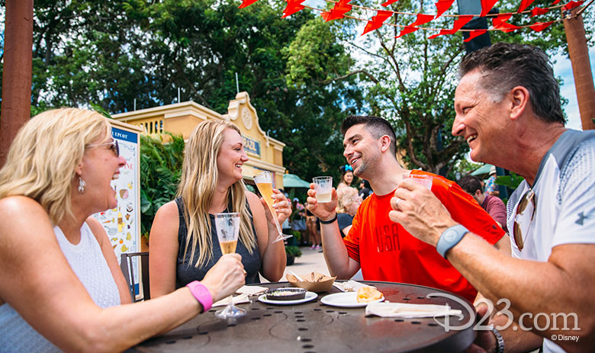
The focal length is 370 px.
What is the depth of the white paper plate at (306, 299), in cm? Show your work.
Endpoints: (257, 300), (318, 296)
True size ≈ 28.2 cm
Apparent size = √((318 − 257)² + (300 − 296)²) = 61 px
Distance from the camera = focal length × true size / apparent size = 370 × 28.2 / 61 = 171.0 cm
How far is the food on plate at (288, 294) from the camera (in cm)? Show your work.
Endpoints: (265, 295), (305, 293)
True size ≈ 18.9 cm
Apparent size = √((305 − 265)² + (295 − 293)²) = 40 px
Distance from the camera = focal length × true size / apparent size = 370 × 18.9 / 40 = 174.8 cm
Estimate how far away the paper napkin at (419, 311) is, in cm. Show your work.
Endpoints: (365, 308), (462, 312)
True size ≈ 36.9 cm
Apparent size = √((462 − 365)² + (312 − 308)²) = 97 px
Distance from the camera = focal length × true size / apparent size = 370 × 36.9 / 97 = 140.8 cm
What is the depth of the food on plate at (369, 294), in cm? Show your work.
Endpoints: (356, 295), (382, 294)
True size ≈ 11.7 cm
Apparent size = √((382 − 356)² + (295 − 294)²) = 26 px
Distance from the camera = focal length × true size / apparent size = 370 × 11.7 / 26 = 166.5 cm
